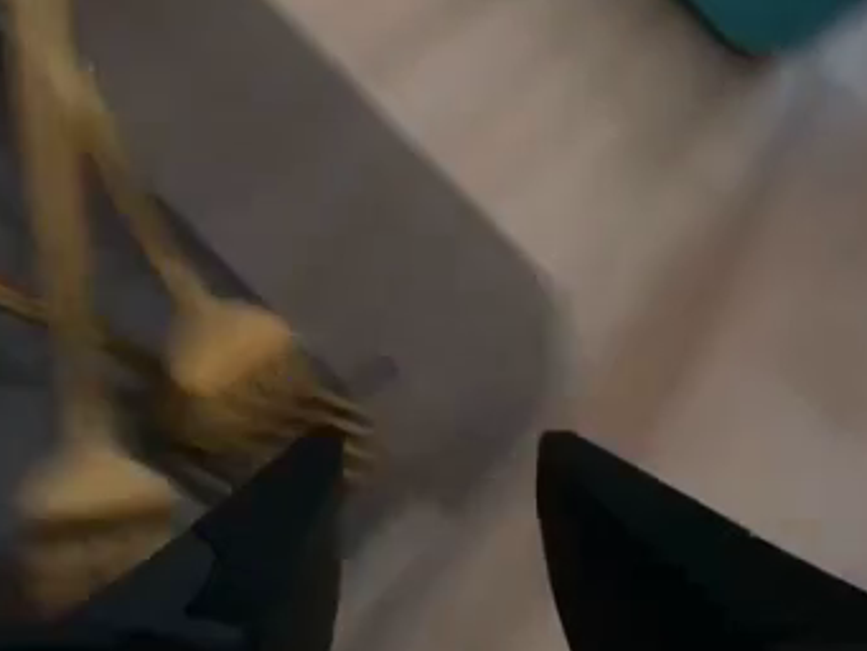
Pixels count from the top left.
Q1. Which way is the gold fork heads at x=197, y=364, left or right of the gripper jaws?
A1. left

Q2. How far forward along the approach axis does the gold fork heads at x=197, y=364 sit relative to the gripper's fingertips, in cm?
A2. 6.5

